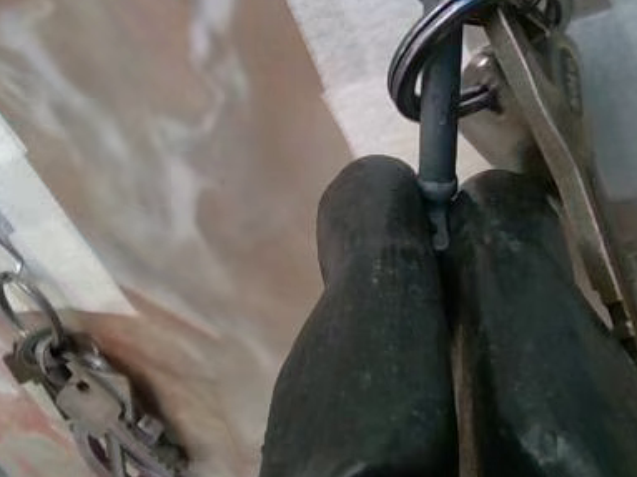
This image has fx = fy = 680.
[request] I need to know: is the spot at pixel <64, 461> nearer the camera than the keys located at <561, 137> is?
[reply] No.
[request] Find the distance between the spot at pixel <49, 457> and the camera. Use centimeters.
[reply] About 32.6 cm.
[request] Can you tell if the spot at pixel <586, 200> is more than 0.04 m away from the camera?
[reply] Yes.
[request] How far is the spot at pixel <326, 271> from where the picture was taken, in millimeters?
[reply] About 83 mm.
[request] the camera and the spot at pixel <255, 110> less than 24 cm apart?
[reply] Yes.
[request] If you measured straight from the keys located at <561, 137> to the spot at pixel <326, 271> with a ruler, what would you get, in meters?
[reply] About 0.039 m.
